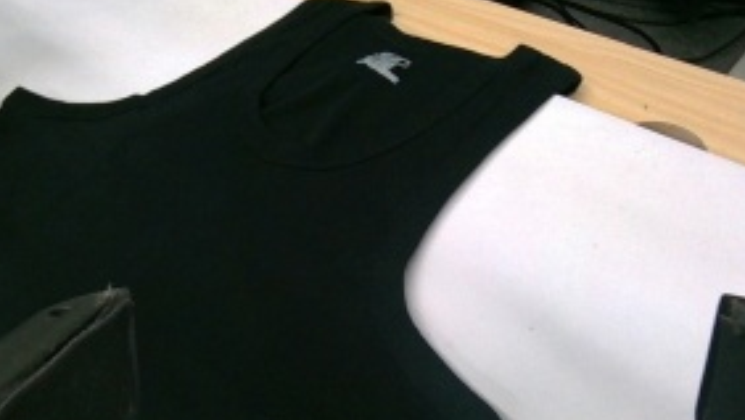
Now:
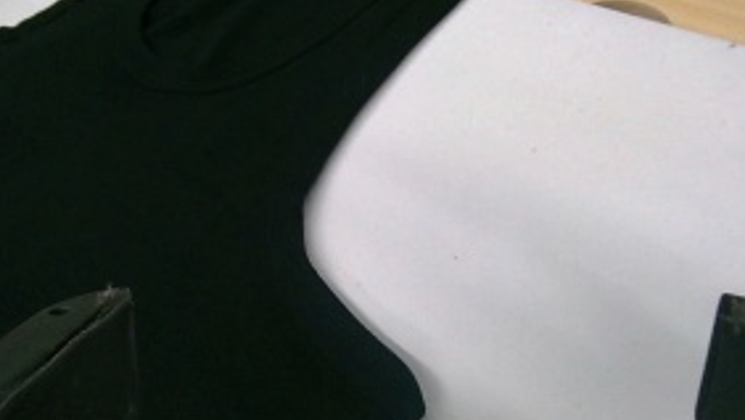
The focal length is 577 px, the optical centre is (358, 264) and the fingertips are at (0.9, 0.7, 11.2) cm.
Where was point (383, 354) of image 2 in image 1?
[475, 401]
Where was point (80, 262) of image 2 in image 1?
[212, 303]
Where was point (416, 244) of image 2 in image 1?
[499, 314]
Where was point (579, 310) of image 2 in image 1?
[633, 380]
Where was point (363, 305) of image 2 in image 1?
[456, 360]
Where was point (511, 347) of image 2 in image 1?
[579, 405]
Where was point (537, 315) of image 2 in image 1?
[599, 381]
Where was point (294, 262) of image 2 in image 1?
[398, 321]
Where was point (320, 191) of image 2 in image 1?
[418, 263]
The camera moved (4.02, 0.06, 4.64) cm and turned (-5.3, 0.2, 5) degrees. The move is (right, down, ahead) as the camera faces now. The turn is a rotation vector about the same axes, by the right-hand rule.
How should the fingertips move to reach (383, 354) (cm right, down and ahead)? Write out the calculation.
Match in image 1: (475, 401)
Lens distortion: small
Without the rotation = (475, 401) rotated by (5.3, -0.2, -5) degrees = (480, 335)
Disparity in x = 480 − 383 = 97 px
Pixels from centre = 480 − 358 = 122 px
Depth = (focal length × move right − pixels from centre × move ahead) / disparity = (577 × 4.02 − 122 × 4.64) / 97 = (2319.54 − 566.08) / 97 = 1753.46 / 97 = 18.1 cm
Right of the camera = (x − centre x) × depth / focal length = (383 − 358) × 18.1 / 577 = 0.8 cm
Down from the camera = (y − centre y) × depth / focal length = (354 − 264) × 18.1 / 577 = 2.8 cm
From the fingertips = (right, down, depth) − fingertips = (0.8, 2.8, 18.1) − (0.9, 0.7, 11.2) = (-0.1, 2.1, 6.9) cm
Between the fingers? no
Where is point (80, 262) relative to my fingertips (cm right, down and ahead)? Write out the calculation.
Match in image 1: (212, 303)
Lens distortion: small
Without the rotation = (212, 303) rotated by (5.3, -0.2, -5) degrees = (212, 262)
Disparity in x = 212 − 80 = 132 px
Pixels from centre = 212 − 358 = -146 px
Depth = (focal length × move right − pixels from centre × move ahead) / disparity = (577 × 4.02 − (-146) × 4.64) / 132 = (2319.54 − (-677.44)) / 132 = 2996.98 / 132 = 22.7 cm
Right of the camera = (x − centre x) × depth / focal length = (80 − 358) × 22.7 / 577 = -10.9 cm
Down from the camera = (y − centre y) × depth / focal length = (262 − 264) × 22.7 / 577 = -0.1 cm
From the fingertips = (right, down, depth) − fingertips = (-10.9, -0.1, 22.7) − (0.9, 0.7, 11.2) = (-11.8, -0.8, 11.5) cm
Between the fingers? no
